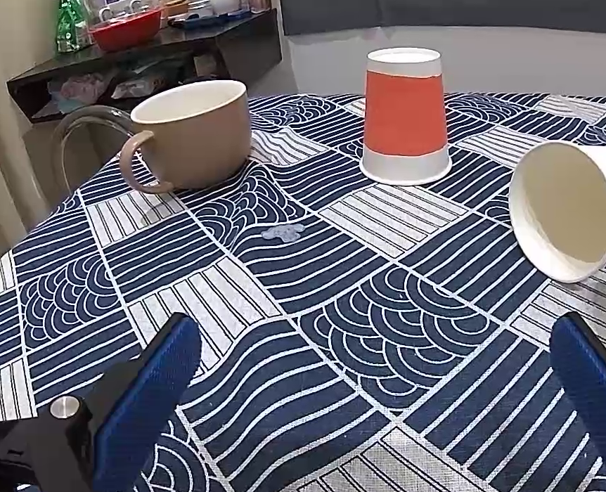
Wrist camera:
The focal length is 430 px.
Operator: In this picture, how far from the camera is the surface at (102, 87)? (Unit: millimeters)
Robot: 872 mm.
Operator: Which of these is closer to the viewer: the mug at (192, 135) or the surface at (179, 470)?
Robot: The surface at (179, 470).
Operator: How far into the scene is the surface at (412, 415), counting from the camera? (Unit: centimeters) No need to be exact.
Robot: 16 cm.
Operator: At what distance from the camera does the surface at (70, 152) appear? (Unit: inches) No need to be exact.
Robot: 36 in.
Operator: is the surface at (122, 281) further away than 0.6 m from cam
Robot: Nope.
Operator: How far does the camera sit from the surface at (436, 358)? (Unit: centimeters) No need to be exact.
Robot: 18 cm.
